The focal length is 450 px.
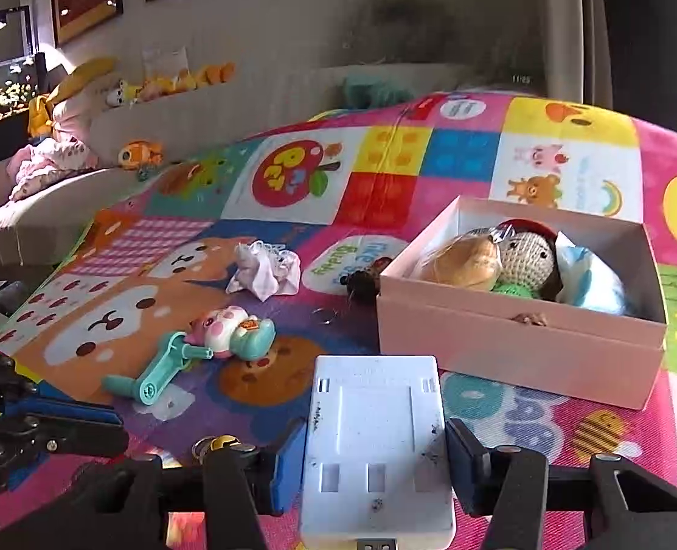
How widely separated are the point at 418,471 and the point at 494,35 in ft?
4.880

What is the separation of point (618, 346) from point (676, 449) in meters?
0.082

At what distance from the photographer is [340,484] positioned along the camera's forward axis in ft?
0.362

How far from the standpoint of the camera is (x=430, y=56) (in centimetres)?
129.2

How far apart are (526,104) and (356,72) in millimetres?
806

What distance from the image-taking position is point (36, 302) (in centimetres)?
56.1

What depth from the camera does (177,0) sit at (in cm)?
169.3

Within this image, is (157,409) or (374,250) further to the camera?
(374,250)

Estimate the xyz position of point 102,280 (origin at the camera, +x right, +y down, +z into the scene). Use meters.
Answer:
(-0.328, 0.001, 0.569)

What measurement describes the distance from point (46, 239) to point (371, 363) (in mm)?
1568

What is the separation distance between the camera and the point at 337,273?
47.5cm

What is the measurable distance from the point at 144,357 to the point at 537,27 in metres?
1.416

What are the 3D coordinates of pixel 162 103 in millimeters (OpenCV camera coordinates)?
(-736, -725, 1700)

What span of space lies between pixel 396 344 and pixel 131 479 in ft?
0.855

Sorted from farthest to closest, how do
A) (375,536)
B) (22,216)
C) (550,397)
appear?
(22,216), (550,397), (375,536)

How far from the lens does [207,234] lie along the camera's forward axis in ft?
2.123

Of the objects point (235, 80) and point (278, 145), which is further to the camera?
point (235, 80)

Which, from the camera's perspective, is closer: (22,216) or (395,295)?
(395,295)

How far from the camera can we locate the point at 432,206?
57.3cm

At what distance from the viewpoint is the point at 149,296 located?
474 millimetres

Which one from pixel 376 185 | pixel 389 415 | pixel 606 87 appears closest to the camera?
pixel 389 415

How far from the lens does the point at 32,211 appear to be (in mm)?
1442

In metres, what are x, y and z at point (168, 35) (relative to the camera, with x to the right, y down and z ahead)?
(-0.797, -1.119, 1.792)
